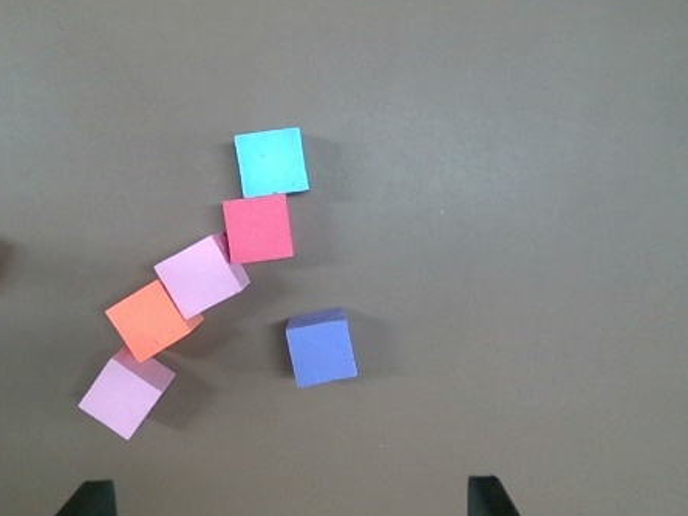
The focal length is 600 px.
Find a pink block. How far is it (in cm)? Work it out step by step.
Position in the image: (200, 277)
Endpoints: (168, 294), (228, 261)
Size in pixels = sqrt((228 - 168)^2 + (294 - 261)^2) = 68 px
Actual size: about 6.5 cm
Distance from the camera = focal length * actual size / size in pixels = 600 * 6.5 / 68 = 57.4 cm
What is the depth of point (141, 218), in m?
0.617
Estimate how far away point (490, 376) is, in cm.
63.7
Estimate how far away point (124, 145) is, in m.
0.608
